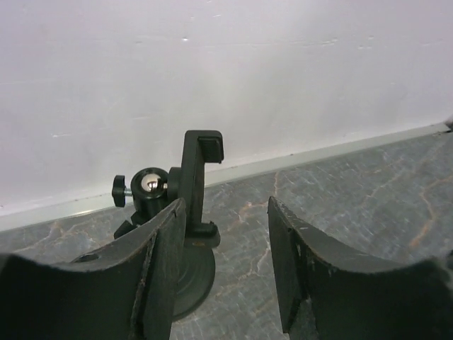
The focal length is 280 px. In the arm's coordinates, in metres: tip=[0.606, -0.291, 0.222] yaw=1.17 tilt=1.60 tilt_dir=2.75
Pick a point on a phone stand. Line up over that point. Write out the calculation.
Phone stand: pixel (192, 178)
Where the gripper would land: (209, 309)
Offset right in the image: about -0.021 m
Offset up in the image: about 0.024 m
Image right, in the arm's axes = (cos(yaw), sin(yaw)) = (cos(1.17), sin(1.17)) = (0.390, 0.921)
Image up, in the arm's axes = (-sin(yaw), cos(yaw)) = (-0.921, 0.390)
Move = offset right * image right + offset up * image up = -0.021 * (0.390, 0.921) + 0.024 * (-0.921, 0.390) = (-0.030, -0.010) m
New position = tip + move = (0.606, -0.291) + (-0.030, -0.010) = (0.576, -0.301) m
Length of the move = sqrt((-0.030)^2 + (-0.010)^2) = 0.032 m
Already lined up (within 0.02 m)? 0.032 >= 0.02, so no
